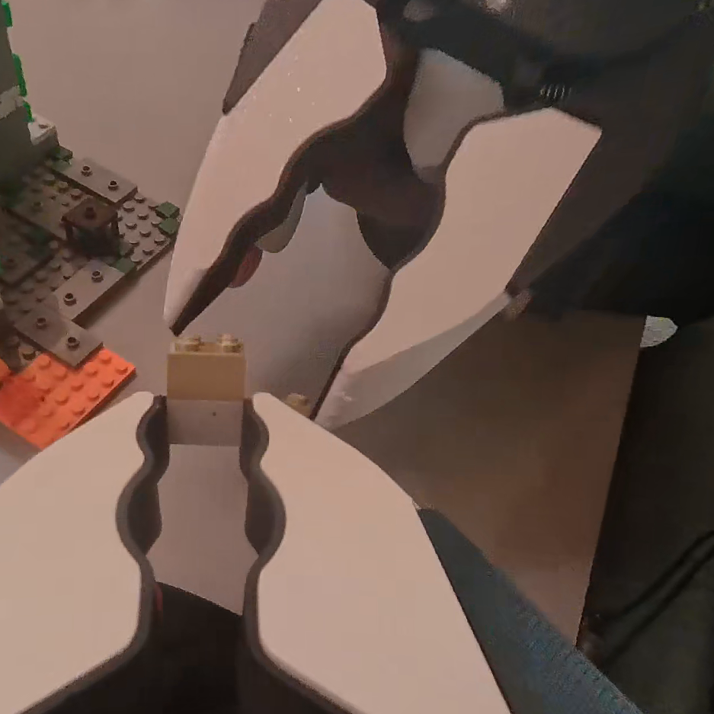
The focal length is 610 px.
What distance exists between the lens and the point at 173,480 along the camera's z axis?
0.200 m

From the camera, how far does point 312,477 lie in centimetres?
10.0

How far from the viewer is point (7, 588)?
0.218 feet

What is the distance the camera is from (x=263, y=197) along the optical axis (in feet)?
0.530

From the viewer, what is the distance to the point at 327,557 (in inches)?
3.26

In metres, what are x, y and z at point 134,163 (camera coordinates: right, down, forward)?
(-0.112, -0.094, 0.301)

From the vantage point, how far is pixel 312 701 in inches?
2.46

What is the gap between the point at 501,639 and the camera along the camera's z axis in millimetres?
76

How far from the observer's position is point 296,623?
0.235 feet

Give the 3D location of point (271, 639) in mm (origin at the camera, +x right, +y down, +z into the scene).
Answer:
(-10, 34, 69)

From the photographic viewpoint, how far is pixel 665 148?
16.4 cm
